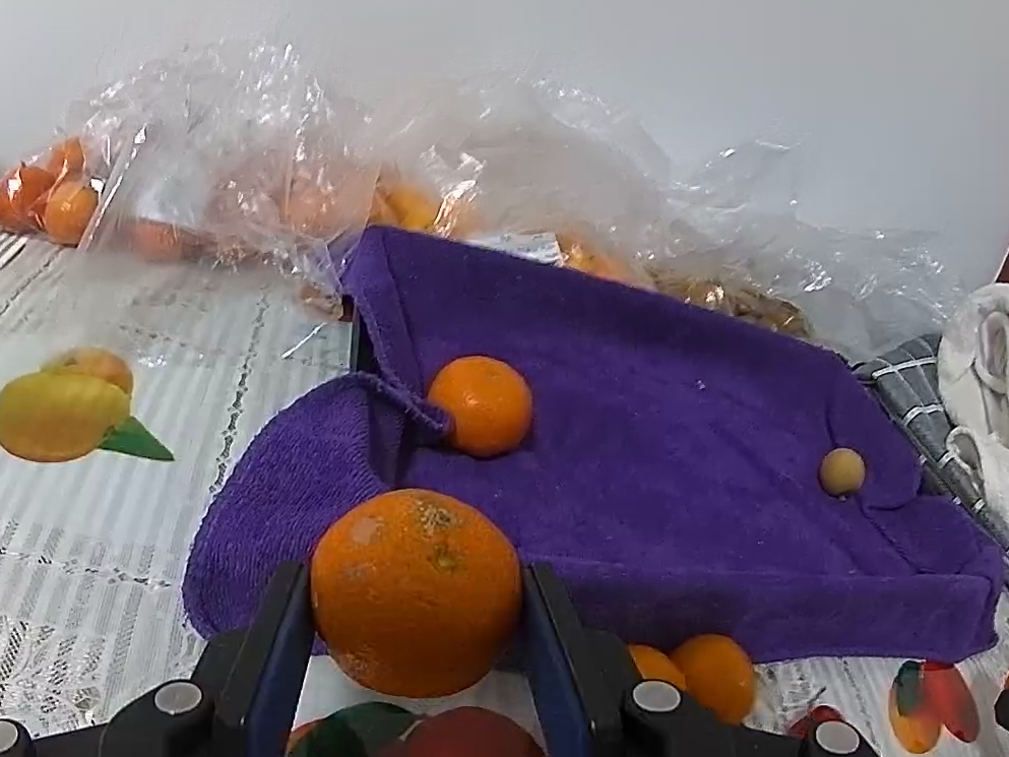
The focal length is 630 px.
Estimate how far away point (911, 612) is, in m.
0.198
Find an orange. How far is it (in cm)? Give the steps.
Pixel: (416, 583)
Opposite edges: (311, 592), (520, 592)
Size in the image = 520 - 311 = 209 px
Actual size ≈ 3.7 cm
Depth = focal length × actual size / size in the image = 630 × 3.7 / 209 = 11.2 cm
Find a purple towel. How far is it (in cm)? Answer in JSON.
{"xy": [665, 478], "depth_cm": 25.7}
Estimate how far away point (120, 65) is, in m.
0.352
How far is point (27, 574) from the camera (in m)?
0.155
